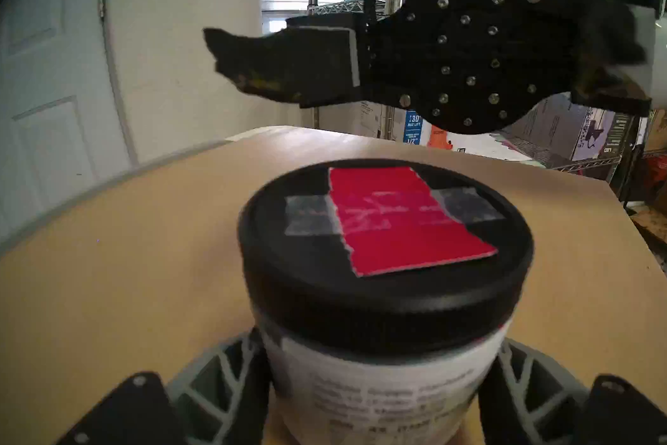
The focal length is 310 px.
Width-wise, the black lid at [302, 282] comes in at 6.2 cm.
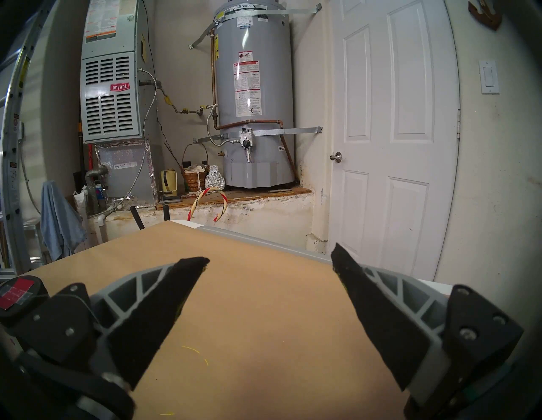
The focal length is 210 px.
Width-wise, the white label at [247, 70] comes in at 18.6 cm.
